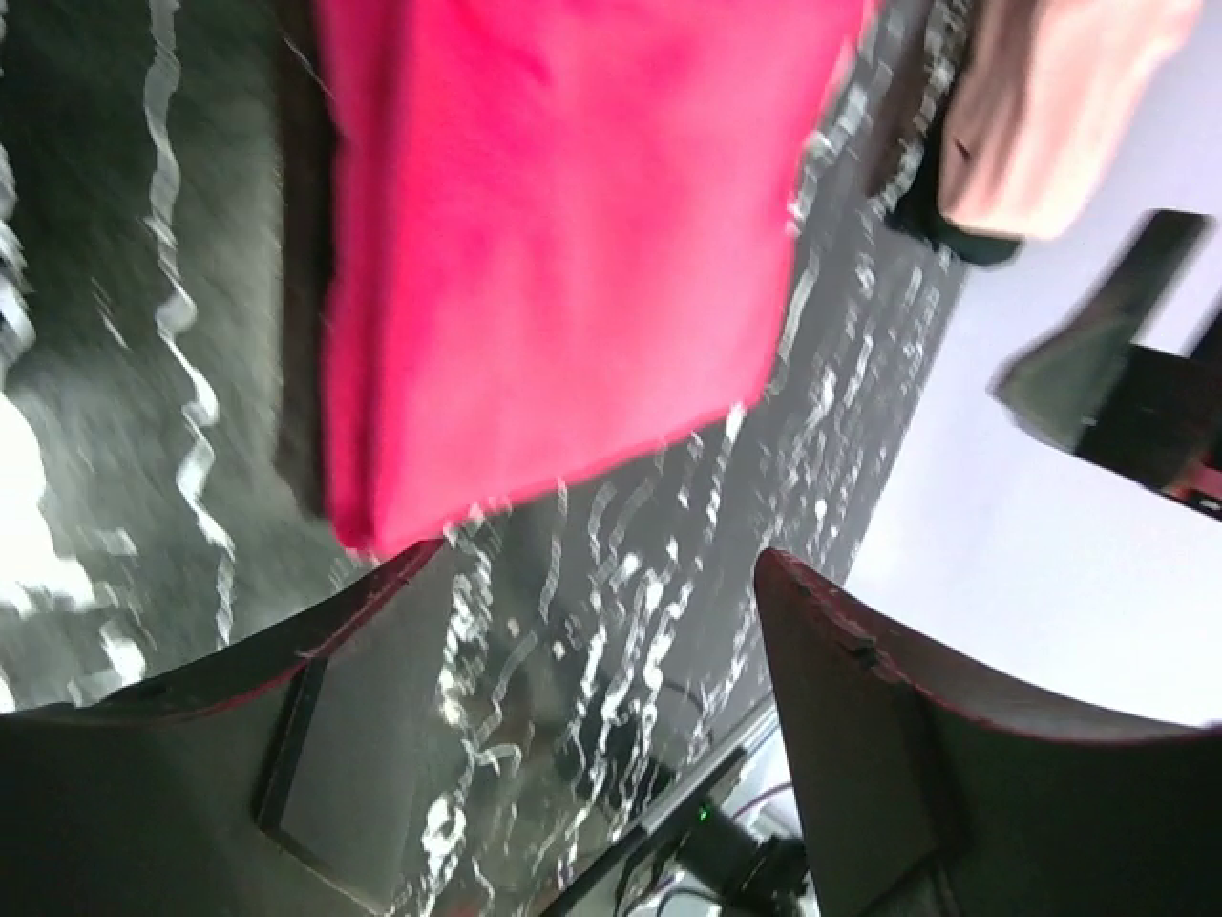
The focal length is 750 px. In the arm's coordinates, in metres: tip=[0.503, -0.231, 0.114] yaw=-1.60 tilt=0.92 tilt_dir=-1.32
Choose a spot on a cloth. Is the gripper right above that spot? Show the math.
Cloth: pixel (566, 172)
Where the gripper would land: (374, 427)
Error right in the image ≈ 0.065 m
Error up in the image ≈ 0.050 m
Image right, in the arm's axes = (cos(yaw), sin(yaw)) = (cos(-1.60), sin(-1.60)) = (-0.029, -1.000)
Image up, in the arm's axes = (-sin(yaw), cos(yaw)) = (1.000, -0.029)
Move = error right · image right + error up · image up = 0.065 · (-0.029, -1.000) + 0.050 · (1.000, -0.029) = (0.048, -0.066) m
Goal = tip + move = (0.503, -0.231) + (0.048, -0.066) = (0.551, -0.297) m
Distance to move = √(0.048² + (-0.066)²) = 0.082 m
Lined up (within 0.02 m)? 0.082 ≥ 0.02, so no
